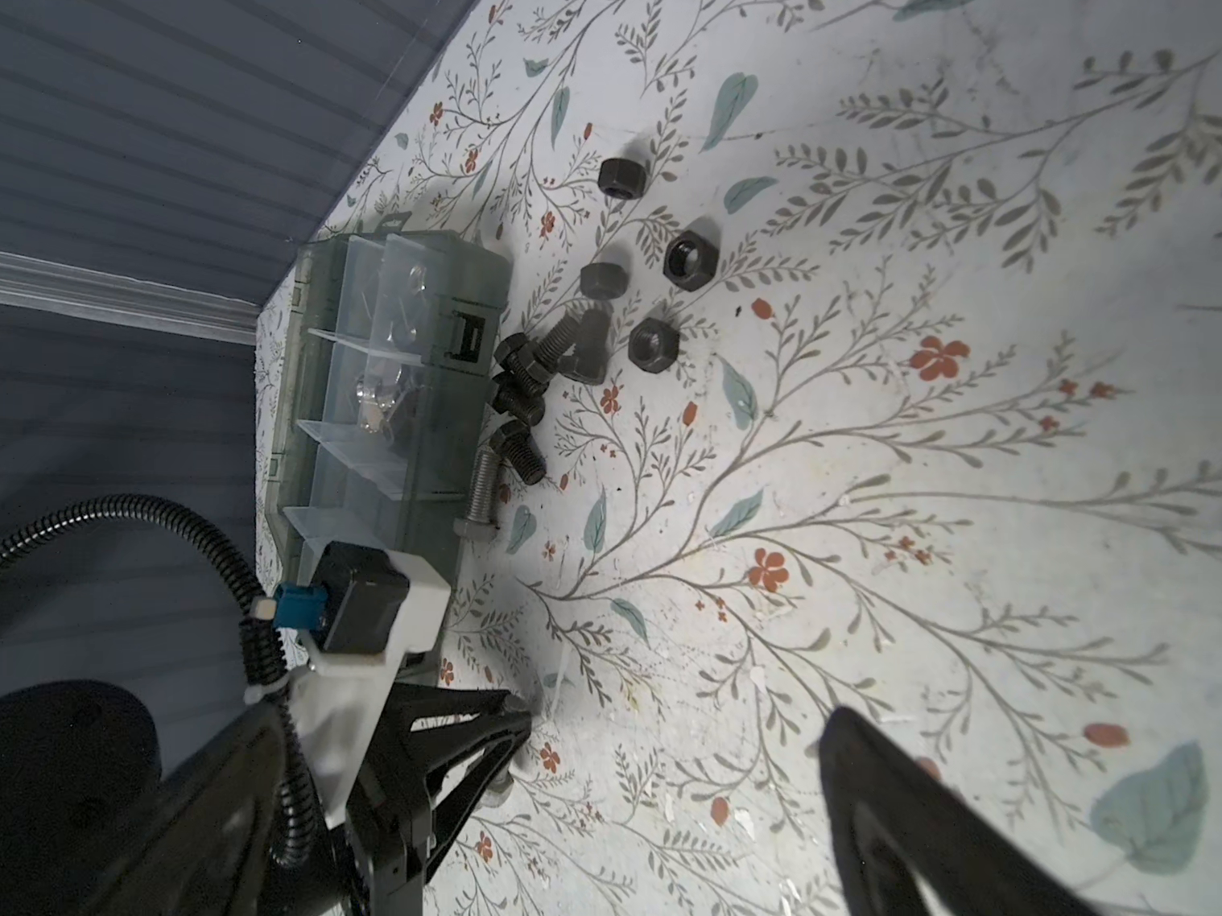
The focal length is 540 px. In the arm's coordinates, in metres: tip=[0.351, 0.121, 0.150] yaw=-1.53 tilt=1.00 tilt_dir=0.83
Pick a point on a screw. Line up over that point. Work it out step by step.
Screw: at (475, 527)
Going straight down, the gripper lands at: (845, 629)
Error right in the picture ≈ -0.197 m
Error up in the picture ≈ 0.033 m
Picture right, in the arm's axes = (cos(yaw), sin(yaw)) = (cos(-1.53), sin(-1.53)) = (0.041, -0.999)
Picture up, in the arm's axes = (-sin(yaw), cos(yaw)) = (0.999, 0.041)
Move = error right * picture right + error up * picture up = -0.197 * (0.041, -0.999) + 0.033 * (0.999, 0.041) = (0.025, 0.198) m
Target = tip + move = (0.351, 0.121) + (0.025, 0.198) = (0.376, 0.319) m
Distance to move = sqrt(0.025^2 + 0.198^2) = 0.200 m
Lined up to begin with (within 0.02 m)? 0.200 >= 0.02, so no
